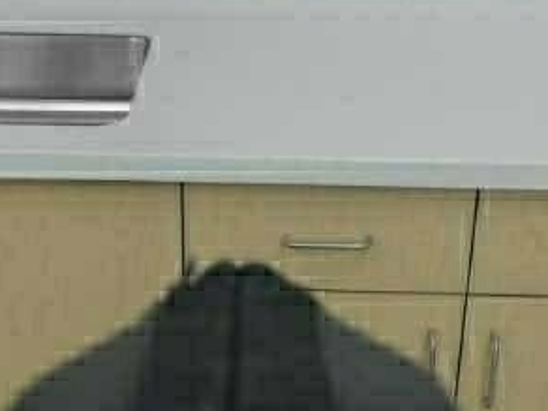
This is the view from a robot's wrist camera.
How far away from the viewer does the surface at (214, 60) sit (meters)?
1.58

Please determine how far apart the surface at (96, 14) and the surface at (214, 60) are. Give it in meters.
0.29

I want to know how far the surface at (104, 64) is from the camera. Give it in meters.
1.71

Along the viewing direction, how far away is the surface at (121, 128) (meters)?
1.36

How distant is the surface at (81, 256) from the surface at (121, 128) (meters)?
0.15

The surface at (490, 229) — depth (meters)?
1.35

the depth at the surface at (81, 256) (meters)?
1.38

